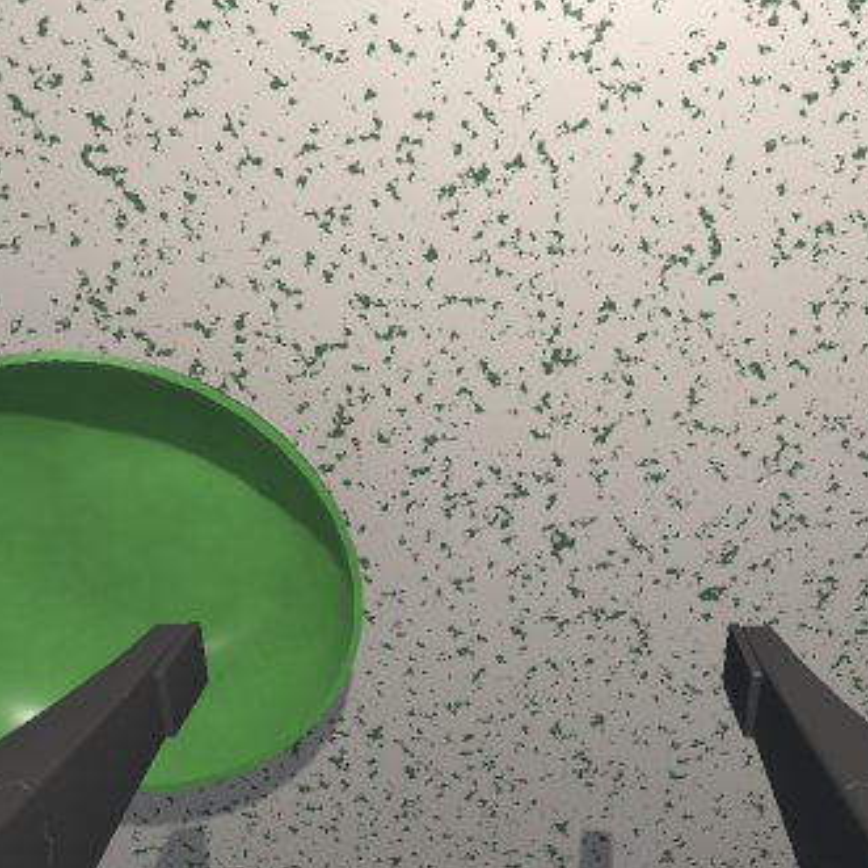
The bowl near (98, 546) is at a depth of 259 mm.
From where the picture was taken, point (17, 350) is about 239 mm away.
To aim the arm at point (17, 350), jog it 165 mm left and 34 mm up.
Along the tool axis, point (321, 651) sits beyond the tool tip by 98 mm.
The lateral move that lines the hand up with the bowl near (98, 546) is 148 mm left.
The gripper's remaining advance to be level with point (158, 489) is 114 mm.
